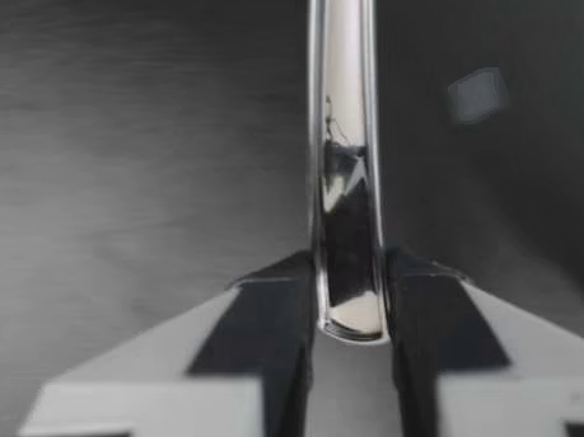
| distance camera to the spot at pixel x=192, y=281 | 29.5 centimetres. |
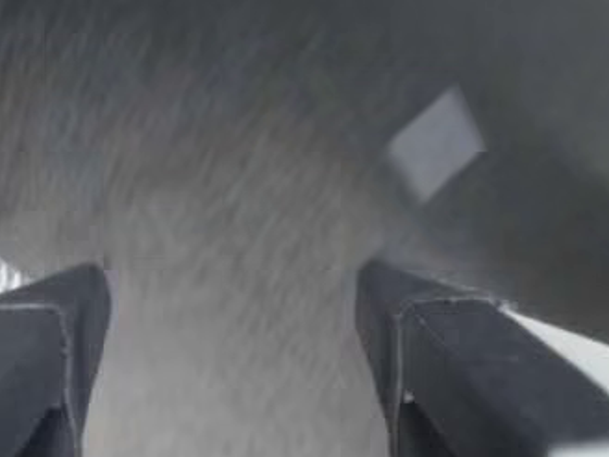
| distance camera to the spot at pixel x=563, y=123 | 28.3 centimetres. |
